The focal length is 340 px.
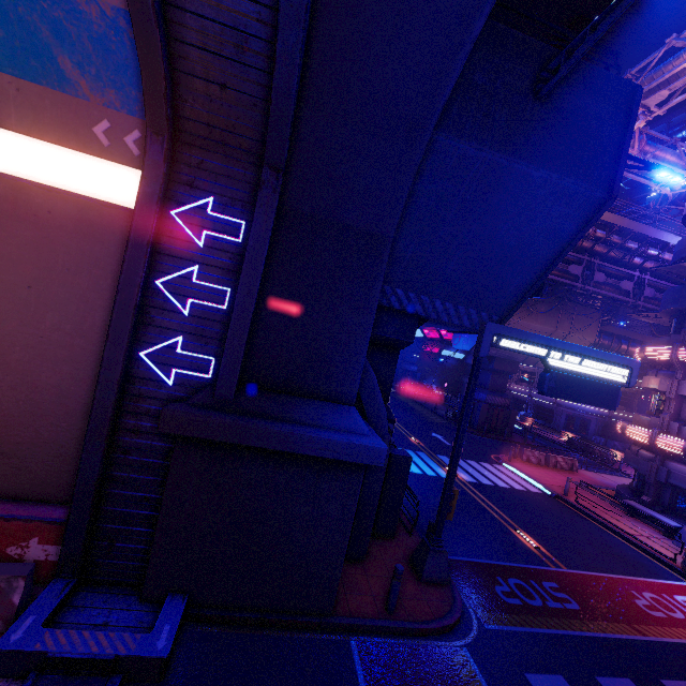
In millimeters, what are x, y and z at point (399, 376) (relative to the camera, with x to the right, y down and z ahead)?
(9746, 5848, 59406)

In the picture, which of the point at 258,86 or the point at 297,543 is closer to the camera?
the point at 258,86

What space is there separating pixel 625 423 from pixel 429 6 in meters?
23.6

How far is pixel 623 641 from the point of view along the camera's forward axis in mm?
8984

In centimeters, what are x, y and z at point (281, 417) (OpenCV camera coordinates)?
(-126, 153, 704)

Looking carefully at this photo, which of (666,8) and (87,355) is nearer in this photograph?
(87,355)

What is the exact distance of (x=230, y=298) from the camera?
7047mm

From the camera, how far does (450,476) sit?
9570mm

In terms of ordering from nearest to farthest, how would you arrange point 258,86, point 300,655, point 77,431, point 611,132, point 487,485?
point 258,86 < point 300,655 < point 77,431 < point 611,132 < point 487,485

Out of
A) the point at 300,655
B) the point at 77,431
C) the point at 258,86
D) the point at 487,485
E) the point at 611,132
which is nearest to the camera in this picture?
the point at 258,86

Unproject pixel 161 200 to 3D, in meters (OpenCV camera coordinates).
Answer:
(-3.48, -2.72, 6.56)

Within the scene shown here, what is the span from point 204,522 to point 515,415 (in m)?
33.7

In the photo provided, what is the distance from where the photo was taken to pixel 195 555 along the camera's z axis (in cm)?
685

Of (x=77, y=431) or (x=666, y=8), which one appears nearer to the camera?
(x=77, y=431)

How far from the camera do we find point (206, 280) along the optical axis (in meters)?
6.95

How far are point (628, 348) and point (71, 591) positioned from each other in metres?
44.2

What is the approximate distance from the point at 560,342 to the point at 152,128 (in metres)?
11.1

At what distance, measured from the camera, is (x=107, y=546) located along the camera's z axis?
6879mm

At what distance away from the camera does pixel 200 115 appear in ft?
20.7

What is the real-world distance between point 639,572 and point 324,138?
59.4 ft

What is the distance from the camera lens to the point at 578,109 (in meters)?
7.93

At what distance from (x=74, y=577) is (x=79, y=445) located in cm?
246

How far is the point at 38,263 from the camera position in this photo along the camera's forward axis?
6820mm
